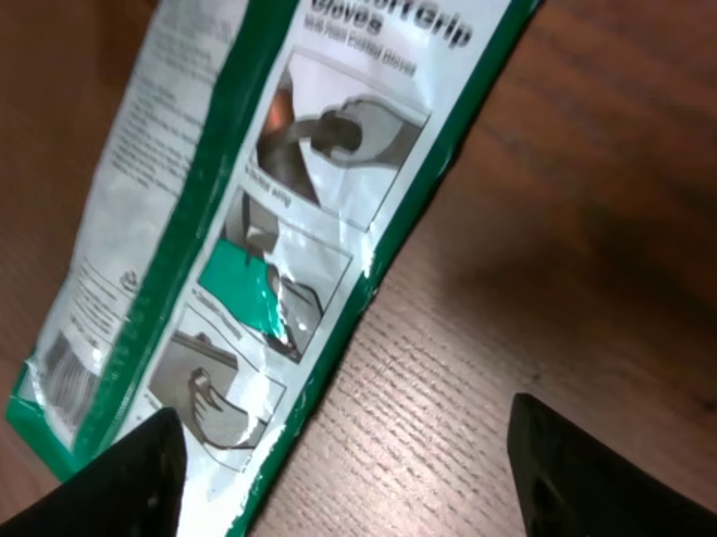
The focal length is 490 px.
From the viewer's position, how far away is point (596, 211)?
0.127 meters

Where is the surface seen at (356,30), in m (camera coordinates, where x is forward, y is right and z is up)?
(0.142, -0.001, 0.070)

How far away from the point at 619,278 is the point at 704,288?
18mm

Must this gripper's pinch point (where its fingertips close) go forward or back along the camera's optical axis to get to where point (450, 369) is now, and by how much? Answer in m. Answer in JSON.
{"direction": "forward", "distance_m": 0.049}

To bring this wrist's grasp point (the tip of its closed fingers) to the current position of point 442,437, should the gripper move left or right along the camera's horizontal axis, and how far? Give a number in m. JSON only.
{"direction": "right", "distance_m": 0.030}

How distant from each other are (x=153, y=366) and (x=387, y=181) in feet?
0.370

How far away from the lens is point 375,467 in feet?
0.508

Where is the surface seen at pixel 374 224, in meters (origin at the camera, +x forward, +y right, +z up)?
(0.142, 0.004, 0.013)

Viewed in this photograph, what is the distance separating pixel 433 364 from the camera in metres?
0.146

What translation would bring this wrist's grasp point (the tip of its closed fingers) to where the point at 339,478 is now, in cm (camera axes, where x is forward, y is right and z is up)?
(6.6, -0.1, -3.5)

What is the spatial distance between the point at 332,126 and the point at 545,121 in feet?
0.194

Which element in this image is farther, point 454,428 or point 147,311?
point 147,311

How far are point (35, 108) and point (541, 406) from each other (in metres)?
0.265

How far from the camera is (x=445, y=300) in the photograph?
14.4 cm

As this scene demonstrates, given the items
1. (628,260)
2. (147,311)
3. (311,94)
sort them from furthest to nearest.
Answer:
(147,311) > (311,94) > (628,260)

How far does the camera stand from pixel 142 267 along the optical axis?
18.2 cm

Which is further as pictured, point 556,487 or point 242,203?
point 242,203

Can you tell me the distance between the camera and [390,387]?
152 millimetres

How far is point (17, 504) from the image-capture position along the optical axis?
250mm

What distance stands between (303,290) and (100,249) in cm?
10.0

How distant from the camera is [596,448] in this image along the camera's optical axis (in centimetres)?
7.3

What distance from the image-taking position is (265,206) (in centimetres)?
15.4

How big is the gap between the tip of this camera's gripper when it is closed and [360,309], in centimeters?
6.0

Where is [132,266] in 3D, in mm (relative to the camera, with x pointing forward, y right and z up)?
(185, -88, 1)

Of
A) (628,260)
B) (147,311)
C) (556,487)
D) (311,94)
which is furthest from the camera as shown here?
(147,311)

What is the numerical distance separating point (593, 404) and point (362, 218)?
0.261 ft

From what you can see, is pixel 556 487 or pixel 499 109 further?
pixel 499 109
